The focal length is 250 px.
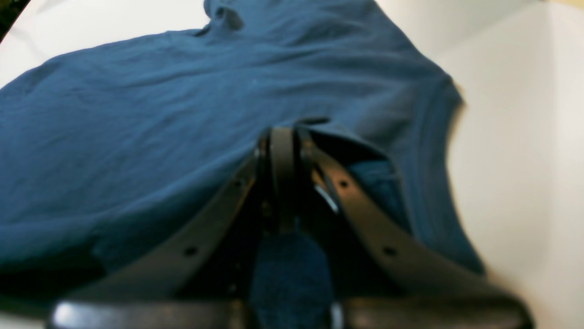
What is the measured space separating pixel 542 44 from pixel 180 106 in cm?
36.8

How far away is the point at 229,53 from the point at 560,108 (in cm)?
33.6

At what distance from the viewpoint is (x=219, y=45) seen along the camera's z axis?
329 millimetres

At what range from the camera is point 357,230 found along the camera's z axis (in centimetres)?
6.2

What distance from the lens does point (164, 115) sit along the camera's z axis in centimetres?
27.8

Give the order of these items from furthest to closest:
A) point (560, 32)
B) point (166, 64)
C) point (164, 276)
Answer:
point (166, 64), point (560, 32), point (164, 276)

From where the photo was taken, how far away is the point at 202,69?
1.011ft

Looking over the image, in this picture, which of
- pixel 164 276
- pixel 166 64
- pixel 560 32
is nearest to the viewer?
pixel 164 276

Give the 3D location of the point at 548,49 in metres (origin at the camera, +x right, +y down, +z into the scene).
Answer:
(0.237, -0.107, 0.227)

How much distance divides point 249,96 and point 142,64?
0.174 meters

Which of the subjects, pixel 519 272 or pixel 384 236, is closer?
pixel 384 236

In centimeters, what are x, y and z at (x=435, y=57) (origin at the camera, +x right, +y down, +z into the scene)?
(14.7, -11.0, 25.6)

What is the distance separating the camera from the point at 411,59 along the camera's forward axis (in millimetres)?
261

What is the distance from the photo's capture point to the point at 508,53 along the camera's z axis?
0.774ft

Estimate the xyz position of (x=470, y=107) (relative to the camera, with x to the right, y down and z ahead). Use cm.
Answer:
(15.6, -5.1, 21.9)

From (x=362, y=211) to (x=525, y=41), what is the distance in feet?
0.972

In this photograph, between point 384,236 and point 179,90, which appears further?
point 179,90

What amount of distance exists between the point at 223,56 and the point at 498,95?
0.975 ft

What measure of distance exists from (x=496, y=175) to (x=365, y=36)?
0.198 m

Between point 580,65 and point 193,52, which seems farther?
point 193,52

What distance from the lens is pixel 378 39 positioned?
285mm

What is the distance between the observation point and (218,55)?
32.1 centimetres

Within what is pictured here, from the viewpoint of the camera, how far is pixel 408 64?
10.08 inches
